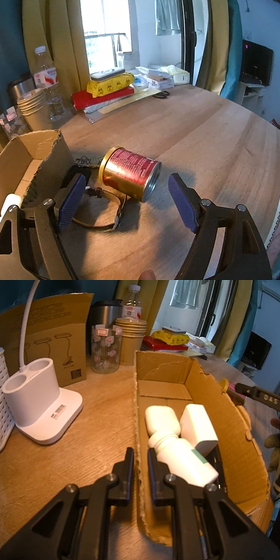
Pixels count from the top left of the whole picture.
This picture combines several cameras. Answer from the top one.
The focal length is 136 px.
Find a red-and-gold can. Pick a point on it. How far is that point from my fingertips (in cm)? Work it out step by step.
Where the fingertips would meet: pixel (127, 175), depth: about 12.9 cm
Red-and-gold can: pixel (131, 173), depth: about 14.2 cm
Ahead = object depth - fingertip depth = 14.2 - 12.9 = 1.3 cm
Right of the fingertips: about 0.4 cm
Down from the fingertips: about 0.1 cm
Total distance = sqrt(ahead^2 + right^2 + down^2) = sqrt(1.3^2 + 0.4^2 + 0.1^2) = 1.4 cm
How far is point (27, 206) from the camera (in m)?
0.099
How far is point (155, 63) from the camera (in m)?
2.173
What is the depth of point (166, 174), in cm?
19.5
